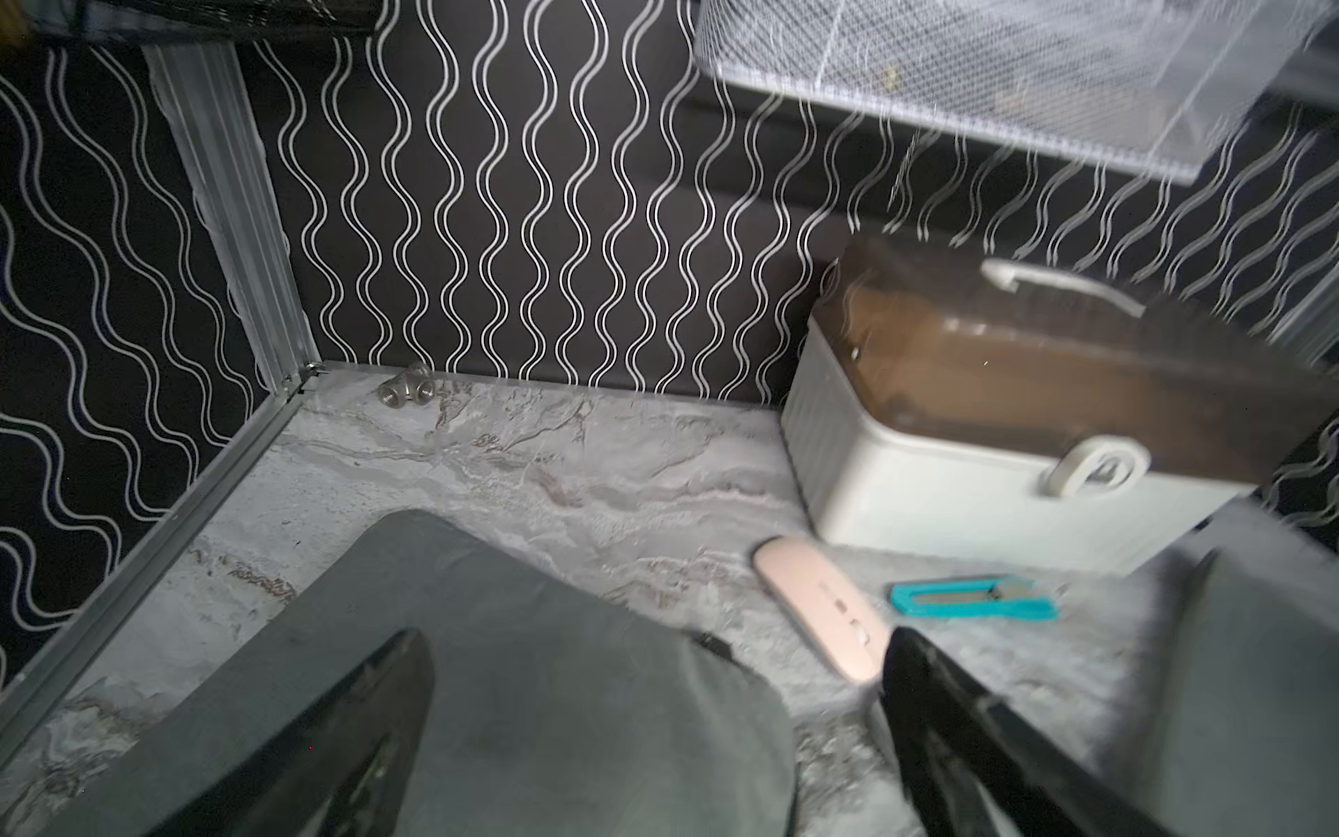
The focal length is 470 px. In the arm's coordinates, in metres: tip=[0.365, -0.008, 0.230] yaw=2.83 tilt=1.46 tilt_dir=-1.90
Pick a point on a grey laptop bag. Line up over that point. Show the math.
Grey laptop bag: pixel (542, 653)
Going straight down, the gripper lands: below the picture
Gap right in the picture ≈ -0.037 m
Gap up in the picture ≈ 0.103 m
Picture right, in the arm's axes = (cos(yaw), sin(yaw)) = (cos(2.83), sin(2.83)) = (-0.952, 0.307)
Picture up, in the arm's axes = (-sin(yaw), cos(yaw)) = (-0.307, -0.952)
Move = gap right · picture right + gap up · picture up = -0.037 · (-0.952, 0.307) + 0.103 · (-0.307, -0.952) = (0.004, -0.109) m
New position = tip + move = (0.365, -0.008) + (0.004, -0.109) = (0.369, -0.117) m
Length of the move = √(0.004² + (-0.109)²) = 0.109 m
Lined up before moving (within 0.02 m)? 0.109 ≥ 0.02, so no
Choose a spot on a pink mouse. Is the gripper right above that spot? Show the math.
Pink mouse: pixel (817, 615)
Going straight down, the gripper lands: below the picture
Gap right in the picture ≈ 0.159 m
Gap up in the picture ≈ 0.164 m
Picture right, in the arm's axes = (cos(yaw), sin(yaw)) = (cos(2.83), sin(2.83)) = (-0.952, 0.307)
Picture up, in the arm's axes = (-sin(yaw), cos(yaw)) = (-0.307, -0.952)
Move = gap right · picture right + gap up · picture up = 0.159 · (-0.952, 0.307) + 0.164 · (-0.307, -0.952) = (-0.202, -0.107) m
New position = tip + move = (0.365, -0.008) + (-0.202, -0.107) = (0.163, -0.115) m
Length of the move = √((-0.202)² + (-0.107)²) = 0.229 m
Lined up (within 0.02 m)? 0.229 ≥ 0.02, so no
